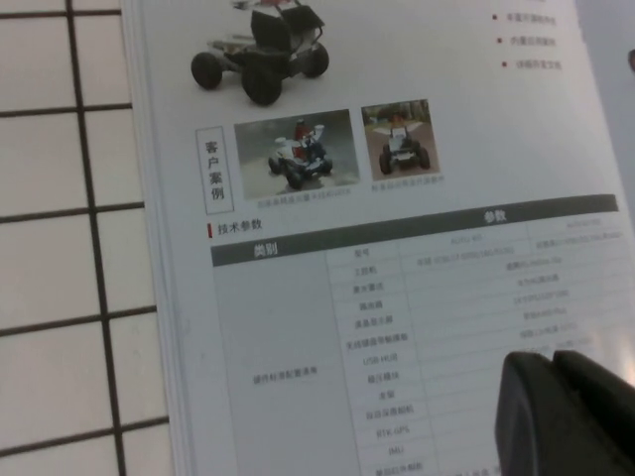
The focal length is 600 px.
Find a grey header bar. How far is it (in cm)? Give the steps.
Position in the image: (413, 227)
Opposite edges: (212, 256), (615, 200)
Apparent span = sqrt((615 - 212)**2 + (256 - 200)**2) = 407 px
Real span ~ 19.1 cm
Depth = focal length * real span / apparent span = 600 * 19.1 / 407 = 28.2 cm
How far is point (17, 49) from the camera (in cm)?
25.6
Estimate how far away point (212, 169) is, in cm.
25.7
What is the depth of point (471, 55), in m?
0.282
